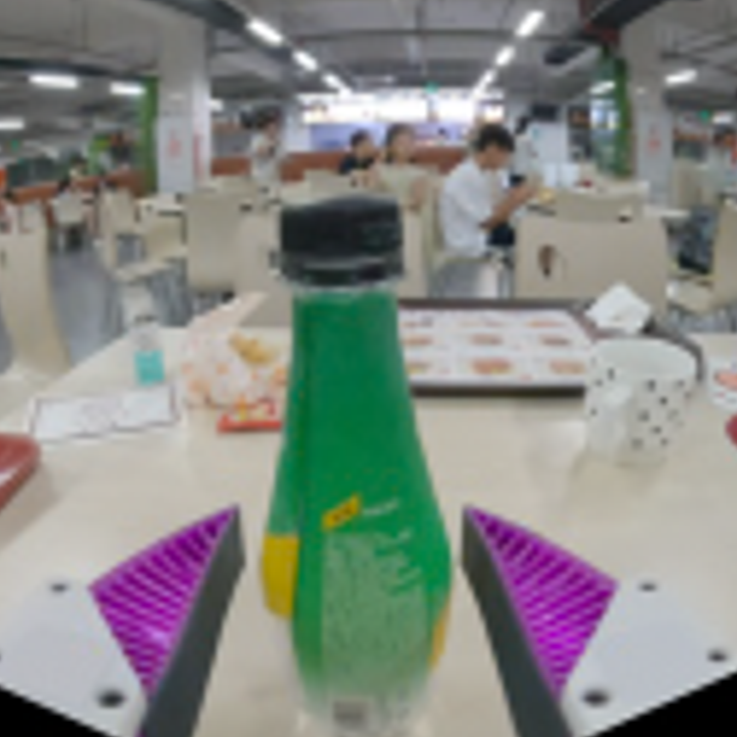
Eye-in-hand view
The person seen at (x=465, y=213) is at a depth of 8.0 feet.
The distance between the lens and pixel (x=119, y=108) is 21.8 feet.
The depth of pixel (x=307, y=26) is 19.9 feet.
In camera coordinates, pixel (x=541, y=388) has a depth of 1.6 feet.
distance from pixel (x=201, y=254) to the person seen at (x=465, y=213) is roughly 4.2 feet
